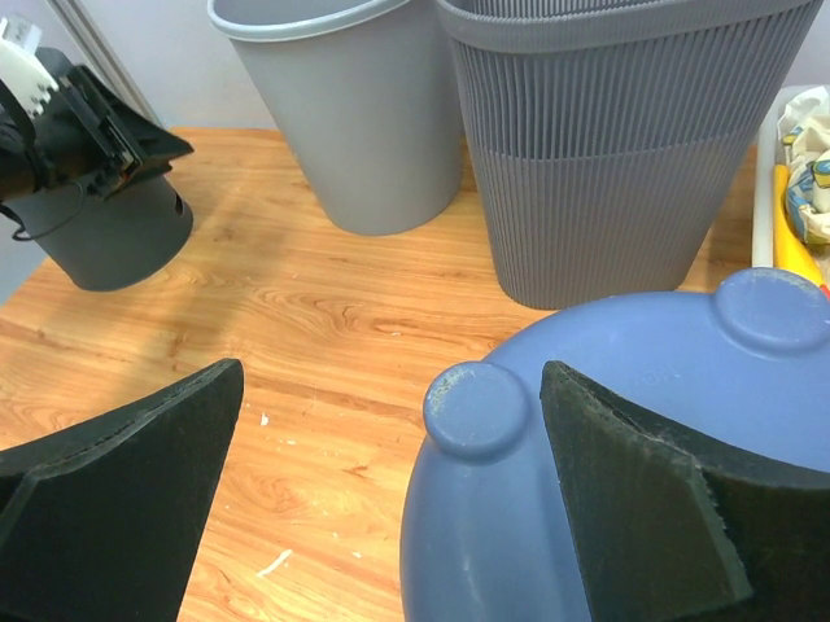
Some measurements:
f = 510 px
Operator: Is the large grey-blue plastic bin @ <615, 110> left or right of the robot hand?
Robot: right
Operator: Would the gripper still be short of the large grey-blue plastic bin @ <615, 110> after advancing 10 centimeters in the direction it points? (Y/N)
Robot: Y
